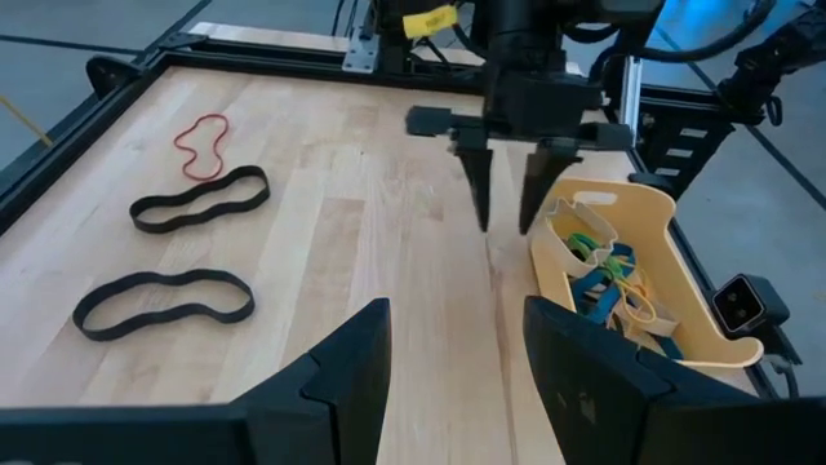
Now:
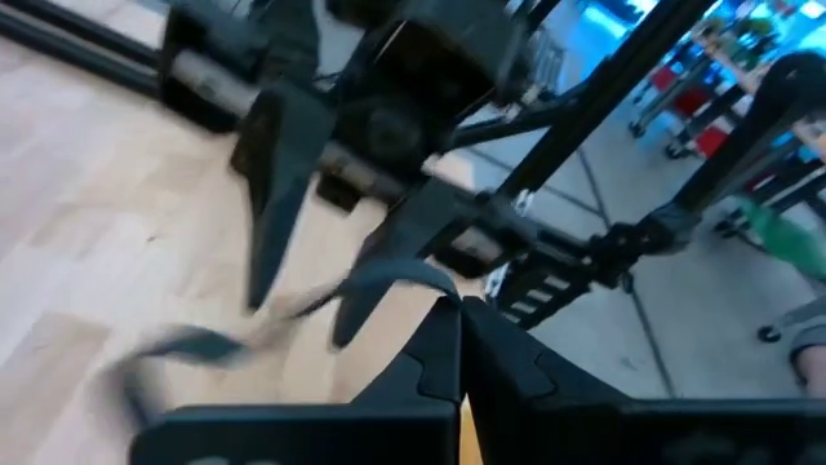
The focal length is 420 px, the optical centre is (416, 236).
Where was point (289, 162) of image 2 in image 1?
moved
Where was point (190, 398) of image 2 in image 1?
[427, 230]
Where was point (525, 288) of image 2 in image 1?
[663, 149]
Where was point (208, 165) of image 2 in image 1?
[378, 109]
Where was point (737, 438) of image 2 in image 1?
on the gripper
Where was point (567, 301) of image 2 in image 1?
[711, 150]
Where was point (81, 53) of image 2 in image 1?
[277, 65]
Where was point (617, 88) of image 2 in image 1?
out of view
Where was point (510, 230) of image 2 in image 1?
moved
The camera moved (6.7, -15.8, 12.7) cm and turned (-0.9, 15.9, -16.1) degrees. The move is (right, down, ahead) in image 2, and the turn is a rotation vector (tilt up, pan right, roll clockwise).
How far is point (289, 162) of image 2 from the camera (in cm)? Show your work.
Same point in image 1: it moved, so can't triangulate
Depth by eye ≈ 15.4 cm
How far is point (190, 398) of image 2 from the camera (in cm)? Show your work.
Same point in image 1: (427, 230)
Lens distortion: small
Corrected for the turn = (427, 230) rotated by (0.9, -15.9, 16.1) degrees = (312, 210)
Disparity in y = 210 - 398 = -188 px
Pixels from centre = 210 - 236 = -26 px
Depth = (focal length × move down - pixels from centre × move ahead) / disparity = (420 × (-15.8) - (-26) × 12.7) / (-188) = (-6636 - (-330.2)) / (-188) = -6305.8 / (-188) = 33.5 cm
